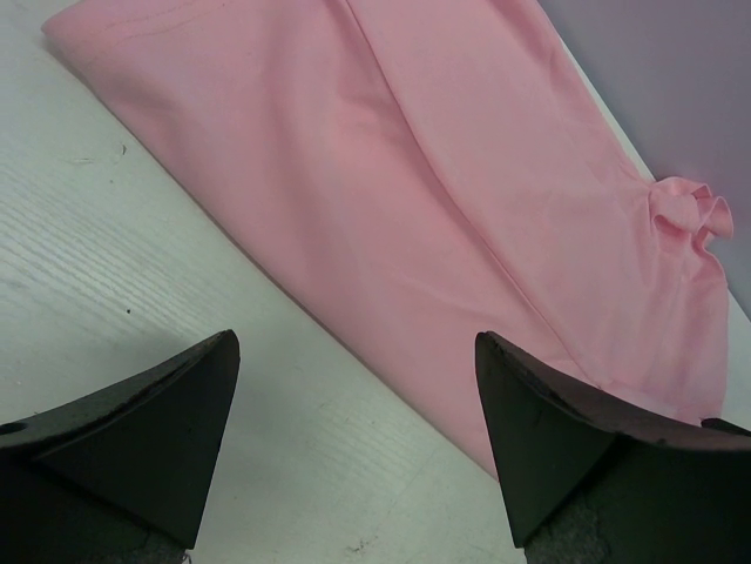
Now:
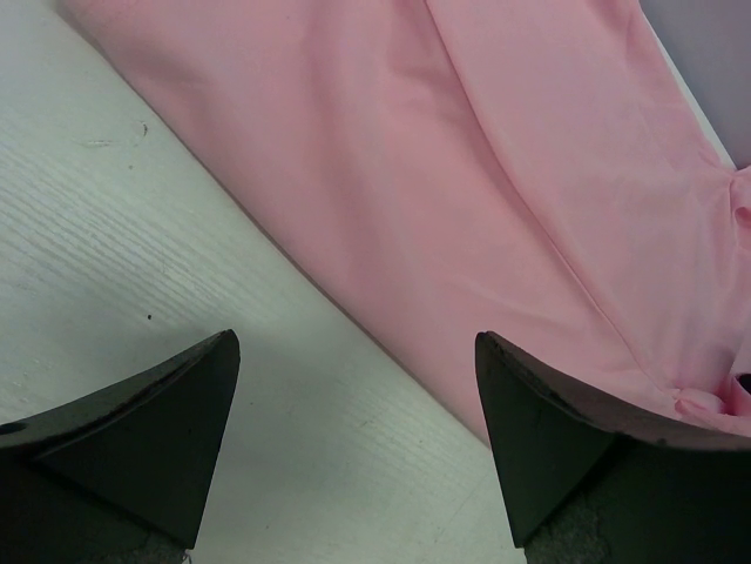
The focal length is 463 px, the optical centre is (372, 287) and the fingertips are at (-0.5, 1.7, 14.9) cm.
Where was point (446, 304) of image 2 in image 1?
[394, 301]
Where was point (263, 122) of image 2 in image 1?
[228, 143]
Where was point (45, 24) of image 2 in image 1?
[35, 59]
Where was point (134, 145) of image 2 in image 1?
[114, 162]
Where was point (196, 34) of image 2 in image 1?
[169, 68]
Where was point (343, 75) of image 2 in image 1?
[298, 102]
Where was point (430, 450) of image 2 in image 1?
[381, 430]
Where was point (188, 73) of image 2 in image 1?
[162, 102]
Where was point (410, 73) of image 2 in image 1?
[356, 100]
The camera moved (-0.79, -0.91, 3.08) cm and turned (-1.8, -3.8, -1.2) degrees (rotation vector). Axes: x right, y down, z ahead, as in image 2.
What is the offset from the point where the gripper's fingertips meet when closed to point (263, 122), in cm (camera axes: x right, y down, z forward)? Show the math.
Same point in image 1: (228, 143)
Lens distortion: small
Corrected for the turn = (228, 143) rotated by (1.8, 3.8, 1.2) degrees = (263, 127)
Parallax in y = 127 - 122 = 5 px, too small to triangulate
Estimated depth: about 19.1 cm
Right of the camera = (x - centre x) * depth / focal length = (263 - 372) * 19.1 / 463 = -4.5 cm
Down from the camera = (y - centre y) * depth / focal length = (122 - 287) * 19.1 / 463 = -6.8 cm
Offset = (right, down, depth) - fingertips = (-4.5, -6.8, 19.1) - (-0.5, 1.7, 14.9) = (-4.0, -8.5, 4.2) cm
Would the fingertips close on that exact spot? no
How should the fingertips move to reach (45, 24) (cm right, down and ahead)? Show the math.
Same point in image 1: (35, 59)
Lens distortion: small
Corrected for the turn = (35, 59) rotated by (1.8, 3.8, 1.2) degrees = (80, 45)
Parallax in x = 80 - 45 = 35 px
Pixels from centre = 80 - 372 = -292 px
Depth = (focal length * move right - pixels from centre * move ahead) / parallax = (463 * (-0.79) - (-292) * 3.08) / 35 = (-365.77 - (-899.36)) / 35 = 533.59 / 35 = 15.2 cm
Right of the camera: about -10.9 cm
Down from the camera: about -8.7 cm
Offset = (right, down, depth) - fingertips = (-10.9, -8.7, 15.2) - (-0.5, 1.7, 14.9) = (-10.4, -10.4, 0.3) cm
Would the fingertips close on that exact spot? no
